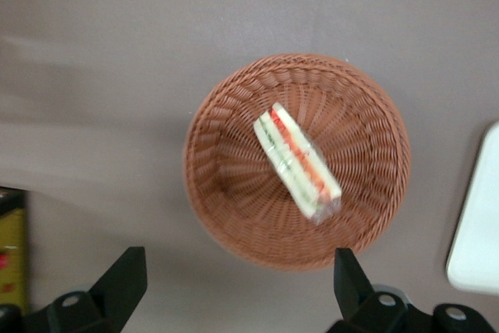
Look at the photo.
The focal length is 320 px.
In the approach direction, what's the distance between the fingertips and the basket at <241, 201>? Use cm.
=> Around 30.2 cm
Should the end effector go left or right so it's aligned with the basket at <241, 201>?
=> Left
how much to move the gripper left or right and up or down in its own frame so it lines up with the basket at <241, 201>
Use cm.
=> 2.3 cm to the left; 7.4 cm down
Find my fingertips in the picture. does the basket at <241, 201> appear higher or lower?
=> Higher
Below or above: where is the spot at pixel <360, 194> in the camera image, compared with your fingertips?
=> Above
